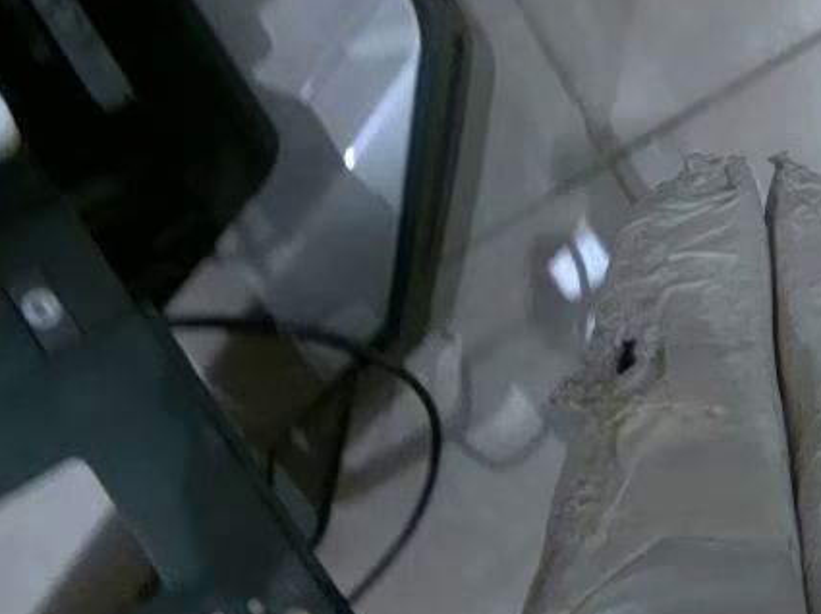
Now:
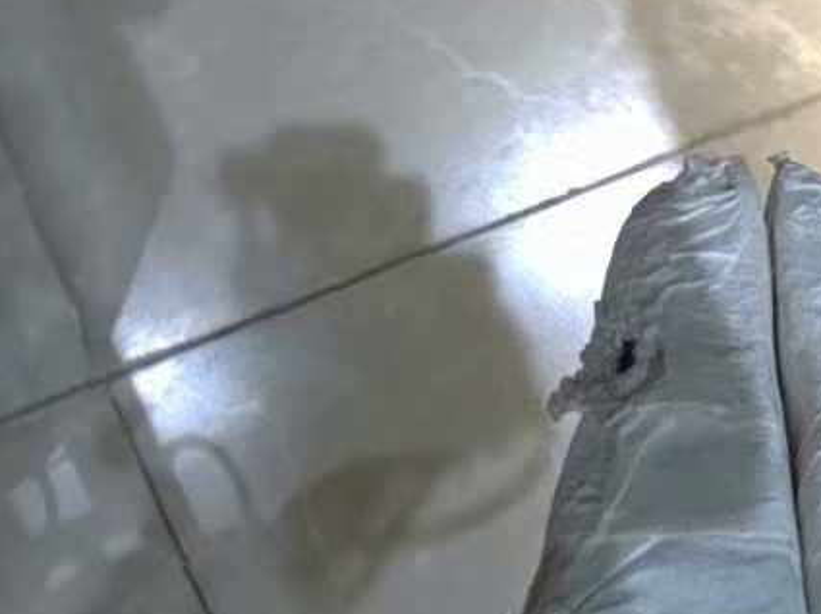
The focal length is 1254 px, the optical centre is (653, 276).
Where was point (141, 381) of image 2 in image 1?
[638, 159]
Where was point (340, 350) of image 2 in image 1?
[798, 109]
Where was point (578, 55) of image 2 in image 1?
out of view
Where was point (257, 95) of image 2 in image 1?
out of view
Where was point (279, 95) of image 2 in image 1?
out of view
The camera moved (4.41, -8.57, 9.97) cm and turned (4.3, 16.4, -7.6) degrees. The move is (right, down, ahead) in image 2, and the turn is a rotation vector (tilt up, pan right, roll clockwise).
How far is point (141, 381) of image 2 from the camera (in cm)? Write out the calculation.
Same point in image 1: (638, 159)
Lens distortion: small
With the camera's turn undone = (638, 159) rotated by (-4.3, -16.4, 7.6) degrees = (280, 225)
Parallax in y = 225 − 381 = -156 px
Pixels from centre = 225 − 276 = -51 px
Depth = (focal length × move down − pixels from centre × move ahead) / parallax = (1254 × (-8.57) − (-51) × 9.97) / (-156) = (-10746.78 − (-508.47)) / (-156) = -10238.31 / (-156) = 65.6 cm
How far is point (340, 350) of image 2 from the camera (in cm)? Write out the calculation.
Same point in image 1: (798, 109)
Lens distortion: small
With the camera's turn undone = (798, 109) rotated by (-4.3, -16.4, 7.6) degrees = (452, 200)
Parallax in y = 200 − 350 = -150 px
Pixels from centre = 200 − 276 = -76 px
Depth = (focal length × move down − pixels from centre × move ahead) / parallax = (1254 × (-8.57) − (-76) × 9.97) / (-150) = (-10746.78 − (-757.72)) / (-150) = -9989.06 / (-150) = 66.6 cm
